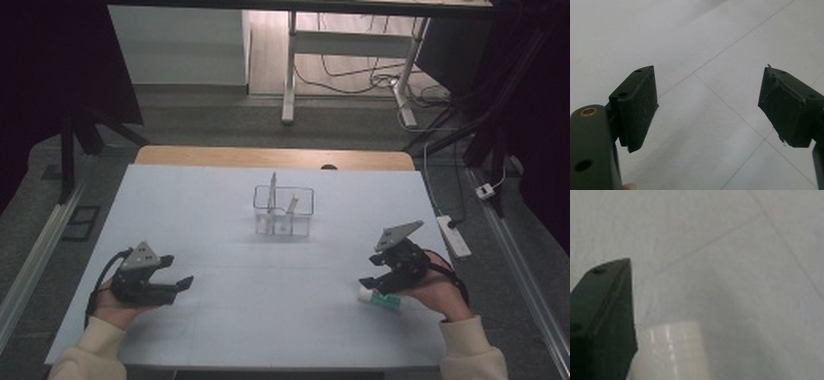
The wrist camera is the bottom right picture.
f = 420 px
the spot at (665,284) camera distance: 0.17 m
the spot at (613,301) camera distance: 0.09 m
the spot at (611,196) camera distance: 0.17 m
the spot at (675,190) camera distance: 0.17 m
the spot at (728,350) camera distance: 0.16 m
